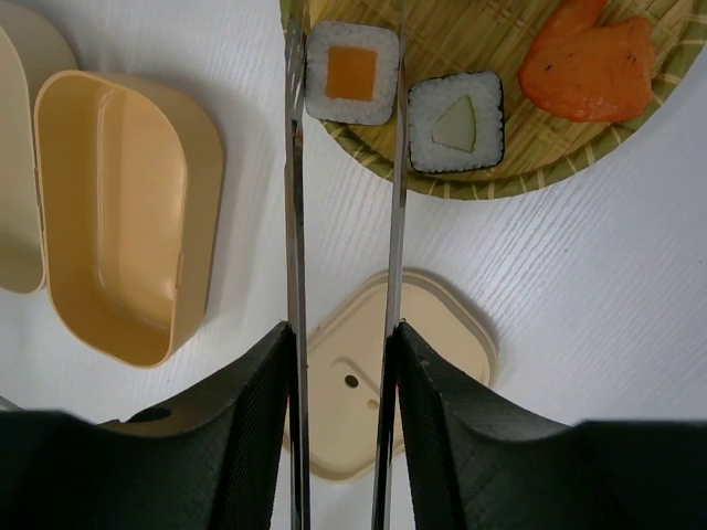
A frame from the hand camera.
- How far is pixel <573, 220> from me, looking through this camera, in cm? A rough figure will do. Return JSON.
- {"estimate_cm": 22}
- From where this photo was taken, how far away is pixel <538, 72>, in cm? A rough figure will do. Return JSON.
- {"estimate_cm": 17}
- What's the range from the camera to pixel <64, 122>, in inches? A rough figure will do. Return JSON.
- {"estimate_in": 10}
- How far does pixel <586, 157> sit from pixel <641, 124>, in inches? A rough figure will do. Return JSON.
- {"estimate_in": 1}
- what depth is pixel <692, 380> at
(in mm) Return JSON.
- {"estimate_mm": 236}
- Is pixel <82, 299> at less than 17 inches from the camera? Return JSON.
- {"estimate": true}
